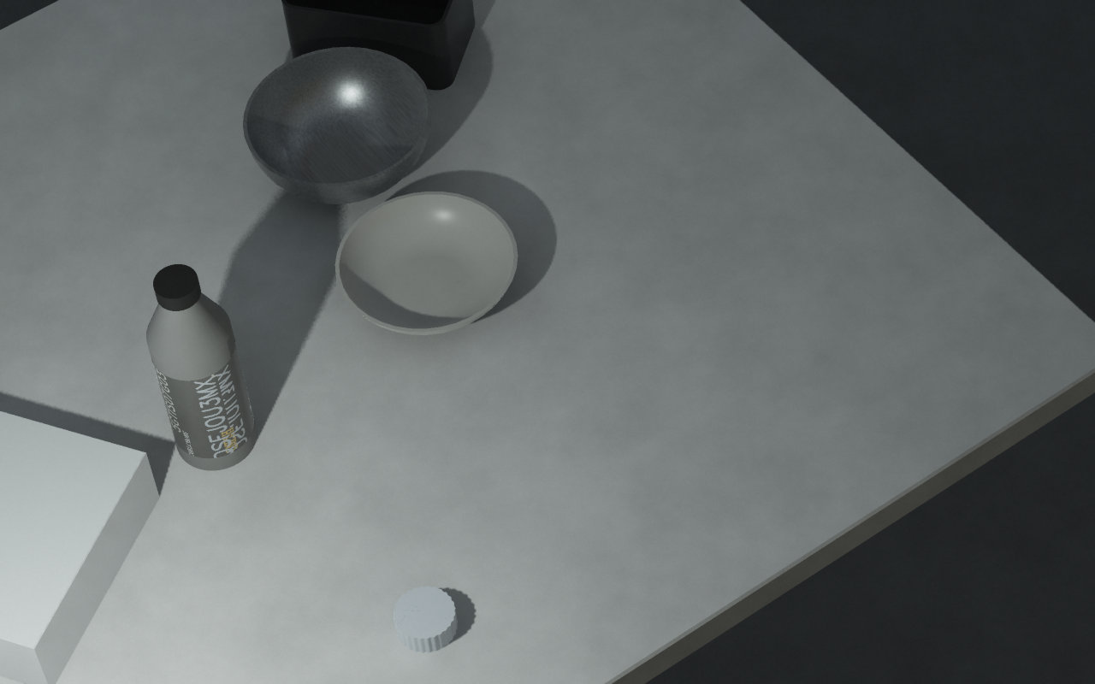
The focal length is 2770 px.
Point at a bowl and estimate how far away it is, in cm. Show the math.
Pixel: (426, 262)
Edges: (335, 263), (516, 263)
Size in the image = 516 − 335 = 181 px
True size ≈ 13.3 cm
Depth = focal length × true size ÷ size in the image = 2770 × 13.3 ÷ 181 = 203.5 cm
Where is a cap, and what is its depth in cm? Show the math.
Pixel: (425, 619)
Edges: (420, 587), (430, 651)
Size in the image = √((430 − 420)² + (651 − 587)²) = 65 px
True size ≈ 4.5 cm
Depth = focal length × true size ÷ size in the image = 2770 × 4.5 ÷ 65 = 191.8 cm
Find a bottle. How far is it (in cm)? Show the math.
Pixel: (199, 373)
Edges: (157, 377), (238, 356)
Size in the image = √((238 − 157)² + (377 − 356)²) = 84 px
True size ≈ 5.7 cm
Depth = focal length × true size ÷ size in the image = 2770 × 5.7 ÷ 84 = 188.0 cm
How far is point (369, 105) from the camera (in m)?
2.148
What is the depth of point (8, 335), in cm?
204.8
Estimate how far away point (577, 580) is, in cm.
188.4
